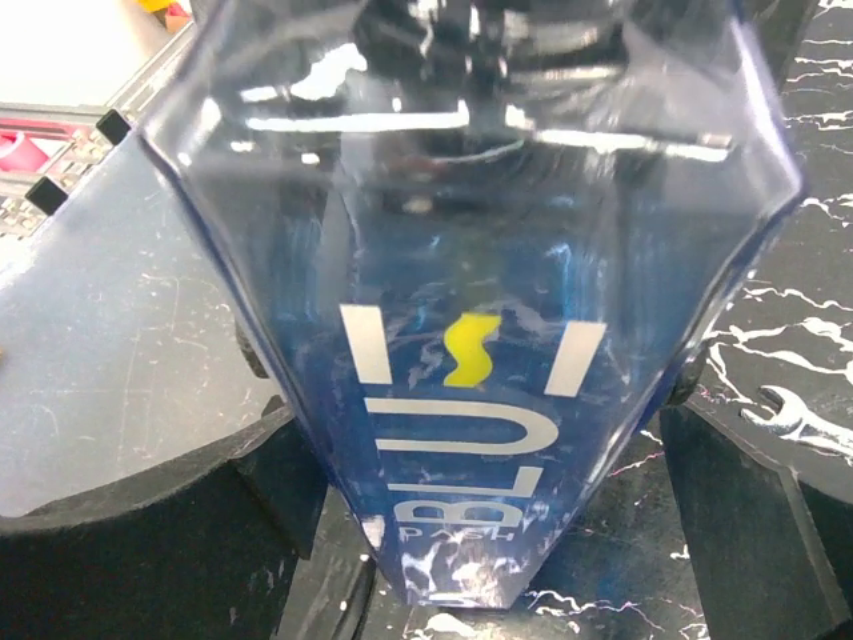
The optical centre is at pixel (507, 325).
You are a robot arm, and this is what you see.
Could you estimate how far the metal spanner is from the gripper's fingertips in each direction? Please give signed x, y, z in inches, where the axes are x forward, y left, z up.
(6.6, -6.3, -1.4)
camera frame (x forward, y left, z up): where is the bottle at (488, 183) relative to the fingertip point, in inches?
(-3.7, 0.0, 1.3)
